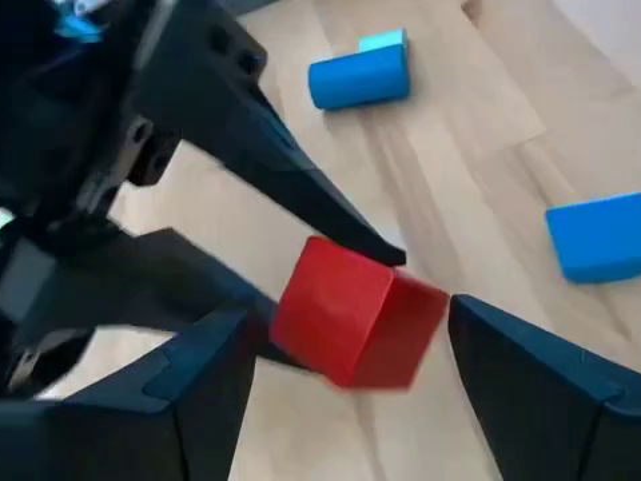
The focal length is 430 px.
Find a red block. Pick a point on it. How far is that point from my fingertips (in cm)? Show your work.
Where the fingertips would meet: at (354, 320), depth ≈ 11.0 cm
Red block: at (354, 321), depth ≈ 9.3 cm
Ahead = object depth - fingertip depth = 9.3 - 11.0 = -1.7 cm
Right of the fingertips ≈ -0.1 cm
Down from the fingertips ≈ -0.3 cm
Distance = sqrt(ahead^2 + right^2 + down^2) = sqrt((-1.7)^2 + (-0.1)^2 + (-0.3)^2) = 1.7 cm
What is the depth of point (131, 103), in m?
0.087
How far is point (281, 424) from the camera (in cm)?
21.0
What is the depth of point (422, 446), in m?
0.183
